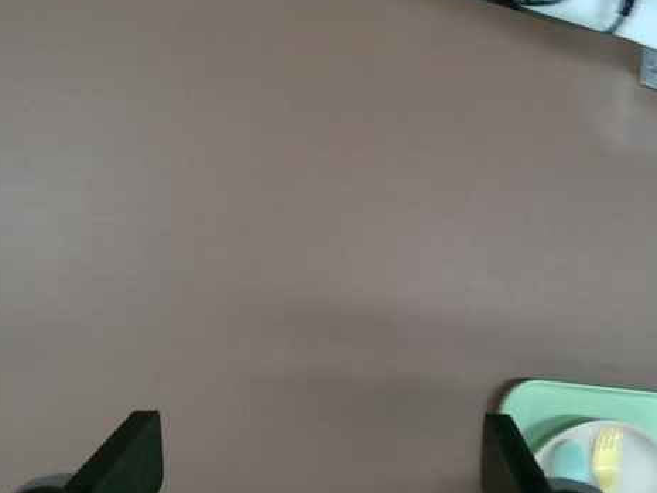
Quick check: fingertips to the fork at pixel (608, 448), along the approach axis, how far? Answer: Roughly 334 millimeters
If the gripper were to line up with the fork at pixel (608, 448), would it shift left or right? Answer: Right
